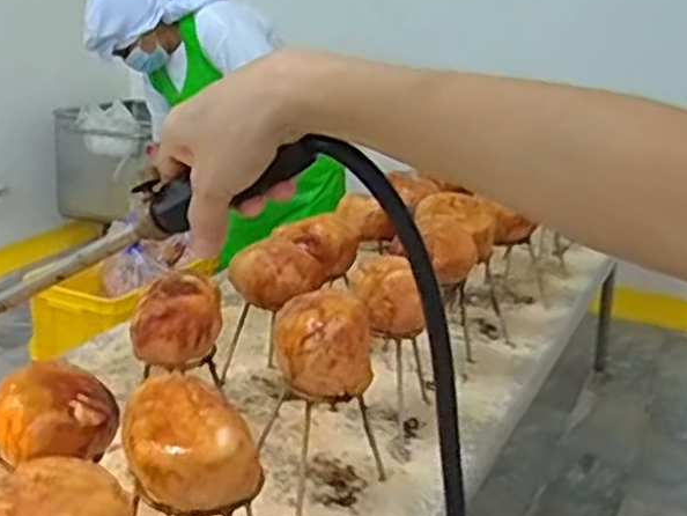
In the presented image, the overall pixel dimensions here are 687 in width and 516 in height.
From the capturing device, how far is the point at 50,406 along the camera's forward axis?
0.808 meters

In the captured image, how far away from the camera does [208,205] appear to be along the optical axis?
0.401 meters

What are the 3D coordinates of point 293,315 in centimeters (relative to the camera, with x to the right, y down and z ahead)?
(-6.1, 6.6, 98.8)

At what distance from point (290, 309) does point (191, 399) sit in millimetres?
222

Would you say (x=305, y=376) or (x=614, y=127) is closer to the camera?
(x=614, y=127)

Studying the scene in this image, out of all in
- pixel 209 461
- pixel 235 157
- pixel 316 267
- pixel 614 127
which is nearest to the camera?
pixel 614 127

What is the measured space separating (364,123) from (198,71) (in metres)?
2.224

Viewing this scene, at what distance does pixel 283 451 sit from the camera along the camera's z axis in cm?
114.0

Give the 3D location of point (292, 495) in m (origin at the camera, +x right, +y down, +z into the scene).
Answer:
(-0.064, 0.284, 1.029)

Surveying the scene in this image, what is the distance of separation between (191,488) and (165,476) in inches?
1.00

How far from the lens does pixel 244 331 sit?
4.945 feet

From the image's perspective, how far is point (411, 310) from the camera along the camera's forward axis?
1.148 meters

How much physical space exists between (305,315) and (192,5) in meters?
1.698

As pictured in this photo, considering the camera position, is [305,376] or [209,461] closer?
[209,461]

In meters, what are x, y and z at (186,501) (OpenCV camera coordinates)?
(-0.140, 0.214, 0.747)

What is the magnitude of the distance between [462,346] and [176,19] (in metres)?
1.372

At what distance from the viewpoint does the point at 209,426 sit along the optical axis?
0.778m

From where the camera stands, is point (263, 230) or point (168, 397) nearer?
point (168, 397)

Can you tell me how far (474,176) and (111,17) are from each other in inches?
86.68

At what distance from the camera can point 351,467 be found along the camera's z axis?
1122mm

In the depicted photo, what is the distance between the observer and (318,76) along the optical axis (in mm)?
347

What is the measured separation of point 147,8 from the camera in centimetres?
233.5

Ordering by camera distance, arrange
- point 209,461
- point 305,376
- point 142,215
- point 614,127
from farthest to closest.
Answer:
point 305,376 → point 209,461 → point 142,215 → point 614,127
